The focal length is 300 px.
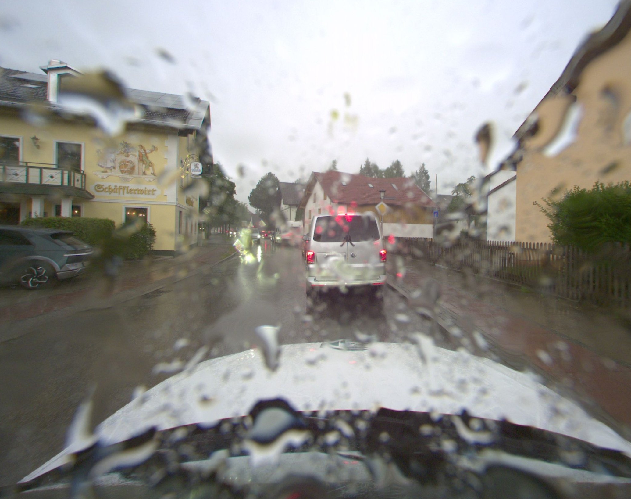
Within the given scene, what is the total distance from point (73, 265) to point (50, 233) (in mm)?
1021

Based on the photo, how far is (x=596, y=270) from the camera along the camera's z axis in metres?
4.73

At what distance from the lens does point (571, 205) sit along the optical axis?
4.93 metres

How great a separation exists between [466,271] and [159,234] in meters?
14.8

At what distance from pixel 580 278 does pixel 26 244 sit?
12.9 m

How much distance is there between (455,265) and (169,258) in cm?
1383

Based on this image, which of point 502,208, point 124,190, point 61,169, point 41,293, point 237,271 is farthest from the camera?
point 502,208

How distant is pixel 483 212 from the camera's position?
2264 cm

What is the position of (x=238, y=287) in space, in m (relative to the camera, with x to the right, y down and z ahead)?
(-2.06, 1.00, 8.40)

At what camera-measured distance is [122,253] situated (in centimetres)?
1588

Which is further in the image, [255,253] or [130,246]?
[255,253]

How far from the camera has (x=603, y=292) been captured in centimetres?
452

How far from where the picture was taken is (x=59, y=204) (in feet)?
49.5

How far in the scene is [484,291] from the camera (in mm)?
6531

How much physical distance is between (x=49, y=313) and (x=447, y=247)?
1079 cm

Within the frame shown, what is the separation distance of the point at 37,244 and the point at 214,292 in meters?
4.89

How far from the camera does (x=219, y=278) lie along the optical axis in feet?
34.0

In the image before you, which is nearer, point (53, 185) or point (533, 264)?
point (533, 264)

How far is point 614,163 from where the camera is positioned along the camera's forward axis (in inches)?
284

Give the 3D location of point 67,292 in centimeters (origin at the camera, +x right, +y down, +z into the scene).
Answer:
(-633, 107, 830)

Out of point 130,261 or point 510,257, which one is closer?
point 510,257

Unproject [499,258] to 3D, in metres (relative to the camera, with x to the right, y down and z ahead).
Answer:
(4.76, 0.23, 7.26)

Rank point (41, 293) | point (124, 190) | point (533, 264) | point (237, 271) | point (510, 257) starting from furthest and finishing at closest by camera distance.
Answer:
point (124, 190), point (237, 271), point (41, 293), point (510, 257), point (533, 264)
